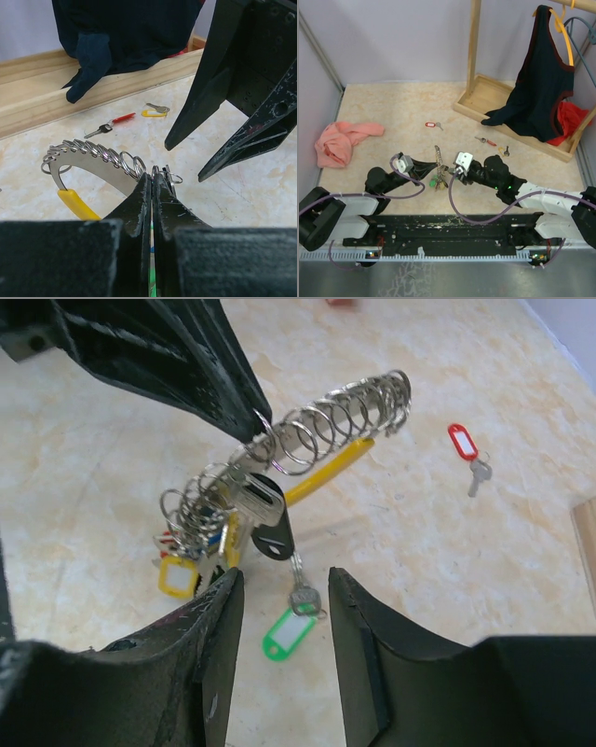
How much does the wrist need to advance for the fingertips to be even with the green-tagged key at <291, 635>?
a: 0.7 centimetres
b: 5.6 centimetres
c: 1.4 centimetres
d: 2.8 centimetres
d
